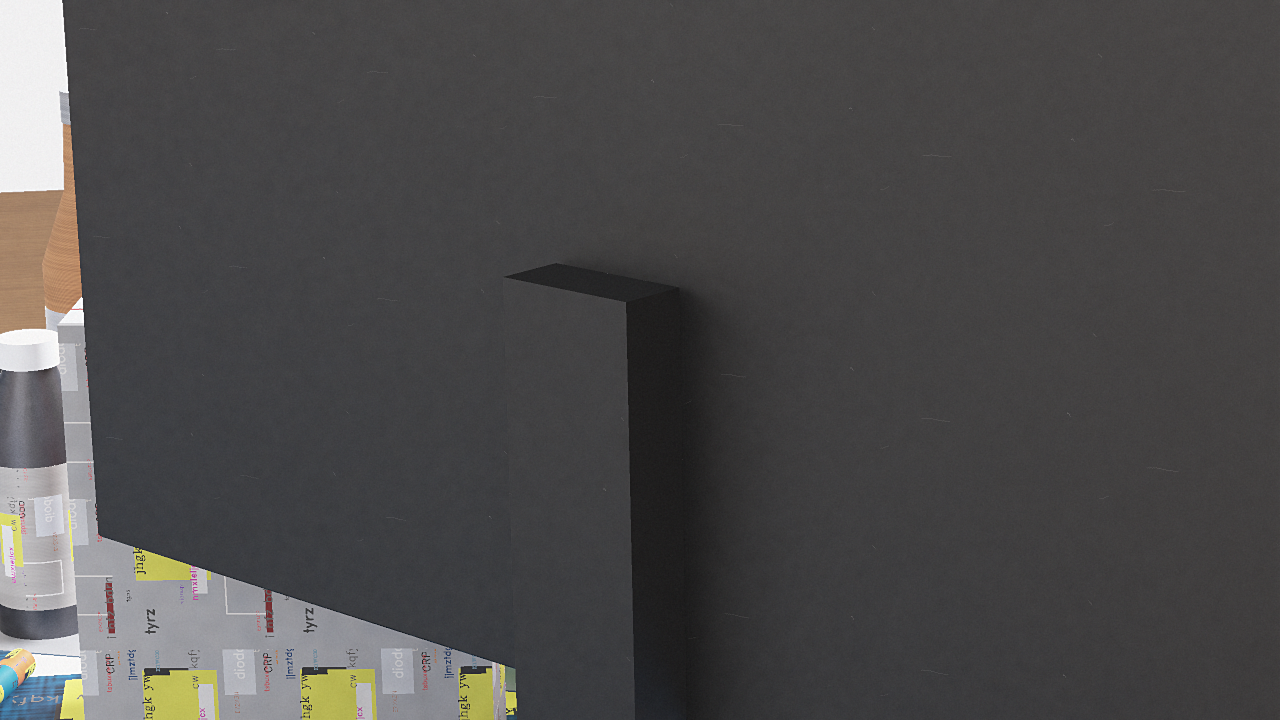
the spot at pixel (762, 50) vs the spot at pixel (387, 717) closest: spot at pixel (762, 50)
the bottle at (34, 492) depth (from camera) (cm): 150.3
camera-to-spot at pixel (558, 695) distance (cm): 105.2
depth to the spot at pixel (633, 707) (cm): 102.9
